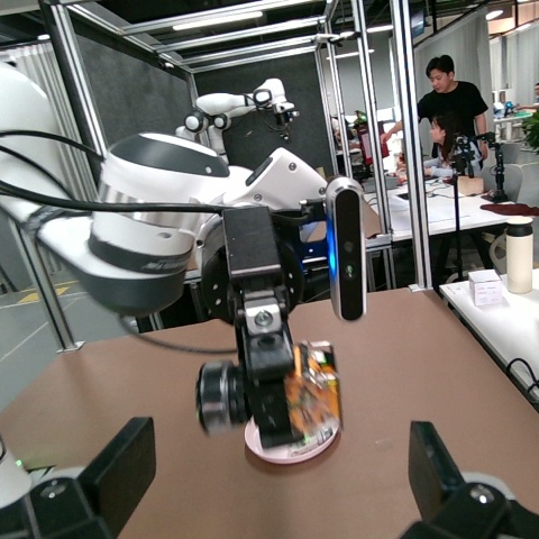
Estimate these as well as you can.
How far away is the switch located at x=314, y=402 from the hand's fingertips? -> 5.3 in
